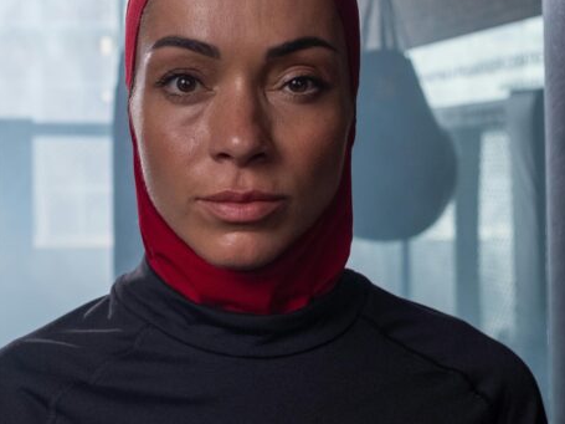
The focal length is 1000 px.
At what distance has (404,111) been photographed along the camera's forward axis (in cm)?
441

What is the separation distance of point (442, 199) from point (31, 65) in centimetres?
551

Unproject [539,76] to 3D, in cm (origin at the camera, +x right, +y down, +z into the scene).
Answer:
(123, -65, 492)

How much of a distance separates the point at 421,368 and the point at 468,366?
0.04m

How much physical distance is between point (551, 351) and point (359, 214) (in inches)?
166

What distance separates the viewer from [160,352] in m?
0.73

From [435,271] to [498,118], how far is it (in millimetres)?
1275

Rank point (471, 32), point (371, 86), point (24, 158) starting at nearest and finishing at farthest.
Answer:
point (371, 86)
point (471, 32)
point (24, 158)

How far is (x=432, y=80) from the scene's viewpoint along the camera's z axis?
19.6ft

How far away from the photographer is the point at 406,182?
14.9 feet

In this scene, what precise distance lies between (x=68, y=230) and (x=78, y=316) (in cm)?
824

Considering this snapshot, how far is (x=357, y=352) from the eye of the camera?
0.76m

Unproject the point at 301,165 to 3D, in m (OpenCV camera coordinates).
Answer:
(0.01, -0.03, 0.71)

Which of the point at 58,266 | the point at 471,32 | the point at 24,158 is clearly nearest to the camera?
the point at 471,32

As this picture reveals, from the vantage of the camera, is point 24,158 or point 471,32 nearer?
point 471,32

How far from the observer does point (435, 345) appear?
789 mm

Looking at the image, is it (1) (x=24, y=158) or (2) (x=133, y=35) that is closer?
(2) (x=133, y=35)

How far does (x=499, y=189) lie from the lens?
17.5ft

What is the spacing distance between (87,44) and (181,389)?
882cm

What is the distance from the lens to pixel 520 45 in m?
4.93

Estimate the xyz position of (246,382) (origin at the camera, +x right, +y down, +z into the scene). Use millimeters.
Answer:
(-26, 123, 727)

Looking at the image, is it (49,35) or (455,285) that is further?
(49,35)

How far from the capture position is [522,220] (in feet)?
15.4
